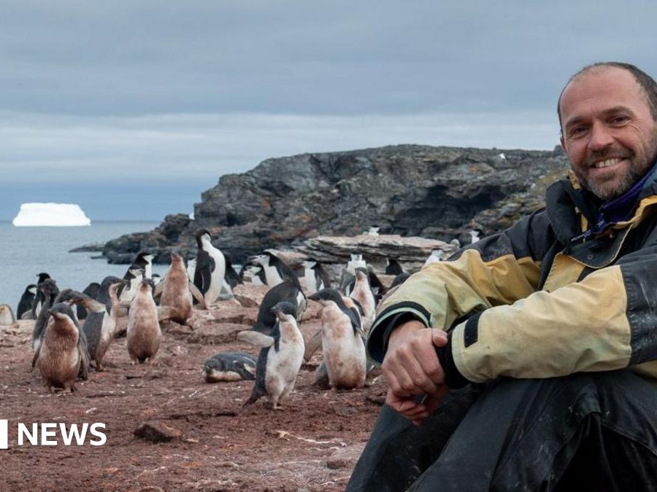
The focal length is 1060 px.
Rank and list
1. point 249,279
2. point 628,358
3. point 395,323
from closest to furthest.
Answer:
point 628,358, point 395,323, point 249,279

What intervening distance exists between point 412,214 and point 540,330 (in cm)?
5724

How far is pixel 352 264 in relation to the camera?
24346mm

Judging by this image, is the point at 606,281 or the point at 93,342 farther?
the point at 93,342

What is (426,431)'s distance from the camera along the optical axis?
9.35ft

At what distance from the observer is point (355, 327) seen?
816 centimetres

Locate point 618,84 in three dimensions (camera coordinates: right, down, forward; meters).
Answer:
(0.81, -0.45, 2.96)

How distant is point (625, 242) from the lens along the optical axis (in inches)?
112

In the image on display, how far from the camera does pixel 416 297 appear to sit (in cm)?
298

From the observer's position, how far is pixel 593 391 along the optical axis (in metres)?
2.49

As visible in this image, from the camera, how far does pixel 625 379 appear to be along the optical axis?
2520mm

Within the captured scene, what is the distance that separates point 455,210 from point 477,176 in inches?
190

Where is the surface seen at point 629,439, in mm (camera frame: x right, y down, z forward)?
(698, 450, 2465)

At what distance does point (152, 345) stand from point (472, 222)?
32.6 meters

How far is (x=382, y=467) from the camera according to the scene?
2.81 metres

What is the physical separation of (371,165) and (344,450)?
71.8m

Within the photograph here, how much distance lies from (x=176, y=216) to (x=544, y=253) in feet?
245

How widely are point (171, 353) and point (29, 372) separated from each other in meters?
1.76

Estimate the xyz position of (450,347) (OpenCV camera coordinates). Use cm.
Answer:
(31, 25, 267)

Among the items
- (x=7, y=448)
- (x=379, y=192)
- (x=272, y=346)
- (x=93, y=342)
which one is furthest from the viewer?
(x=379, y=192)

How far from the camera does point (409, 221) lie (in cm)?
5980

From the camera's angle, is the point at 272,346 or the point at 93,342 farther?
the point at 93,342

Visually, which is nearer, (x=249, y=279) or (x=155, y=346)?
(x=155, y=346)
